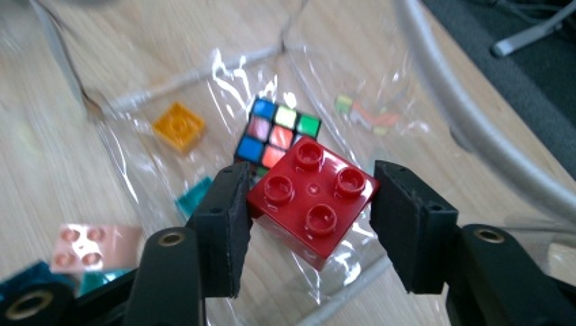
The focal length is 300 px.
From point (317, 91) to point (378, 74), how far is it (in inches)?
3.22

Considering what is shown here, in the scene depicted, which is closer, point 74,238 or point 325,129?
point 74,238

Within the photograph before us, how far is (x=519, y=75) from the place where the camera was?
1350mm

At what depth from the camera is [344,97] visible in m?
0.315

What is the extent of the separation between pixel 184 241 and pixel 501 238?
7.0 cm

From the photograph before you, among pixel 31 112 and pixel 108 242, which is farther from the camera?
pixel 31 112

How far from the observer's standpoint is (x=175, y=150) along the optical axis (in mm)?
258

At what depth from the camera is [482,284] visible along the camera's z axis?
55mm

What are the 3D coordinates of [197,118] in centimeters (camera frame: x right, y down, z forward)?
(-7.5, -3.8, 24.7)

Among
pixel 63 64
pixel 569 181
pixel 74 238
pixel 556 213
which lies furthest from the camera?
pixel 569 181

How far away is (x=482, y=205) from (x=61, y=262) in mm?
374

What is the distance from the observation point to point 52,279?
20.0 cm

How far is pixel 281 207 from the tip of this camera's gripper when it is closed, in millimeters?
28

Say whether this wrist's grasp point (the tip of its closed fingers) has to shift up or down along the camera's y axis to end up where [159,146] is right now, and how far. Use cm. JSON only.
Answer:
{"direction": "up", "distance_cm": 2.4}

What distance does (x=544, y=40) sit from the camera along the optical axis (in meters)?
1.471

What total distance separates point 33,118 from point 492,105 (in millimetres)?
479

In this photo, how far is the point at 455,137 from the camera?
331 millimetres

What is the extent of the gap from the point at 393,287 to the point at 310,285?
0.249 feet

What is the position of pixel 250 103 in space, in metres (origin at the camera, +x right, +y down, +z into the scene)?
(-0.035, -0.059, 0.289)

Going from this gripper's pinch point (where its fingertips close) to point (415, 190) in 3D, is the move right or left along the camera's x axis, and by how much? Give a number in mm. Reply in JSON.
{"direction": "right", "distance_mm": 25}

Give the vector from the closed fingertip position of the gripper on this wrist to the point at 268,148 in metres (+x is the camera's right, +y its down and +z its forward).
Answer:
(-0.023, -0.019, 0.103)

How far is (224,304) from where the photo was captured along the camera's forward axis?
22.7 cm

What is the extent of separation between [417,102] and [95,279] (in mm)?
344

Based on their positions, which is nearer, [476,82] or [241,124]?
[241,124]

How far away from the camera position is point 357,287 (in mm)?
250

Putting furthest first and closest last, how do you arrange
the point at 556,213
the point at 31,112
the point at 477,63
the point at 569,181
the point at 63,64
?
the point at 477,63 → the point at 569,181 → the point at 31,112 → the point at 63,64 → the point at 556,213

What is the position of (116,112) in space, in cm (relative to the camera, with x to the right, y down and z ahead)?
(-15.0, -4.6, 25.7)
